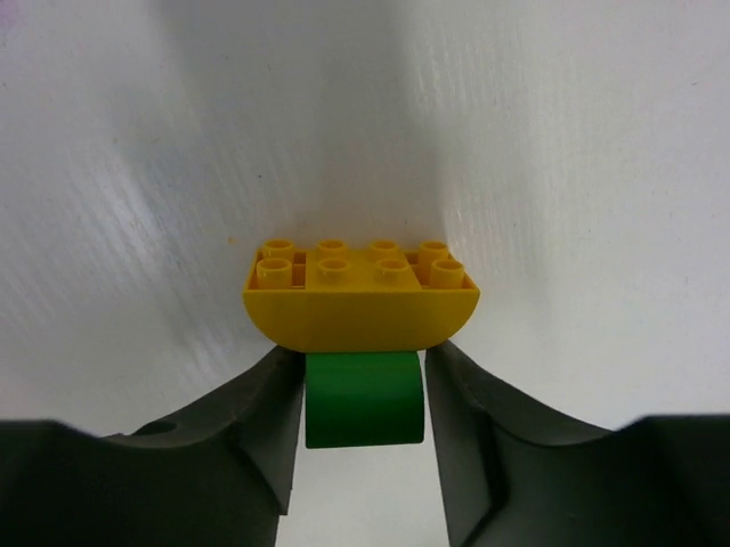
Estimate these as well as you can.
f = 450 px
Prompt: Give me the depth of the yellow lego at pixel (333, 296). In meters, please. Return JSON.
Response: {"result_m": 0.108}

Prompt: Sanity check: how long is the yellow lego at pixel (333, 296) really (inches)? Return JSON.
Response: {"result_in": 2.3}

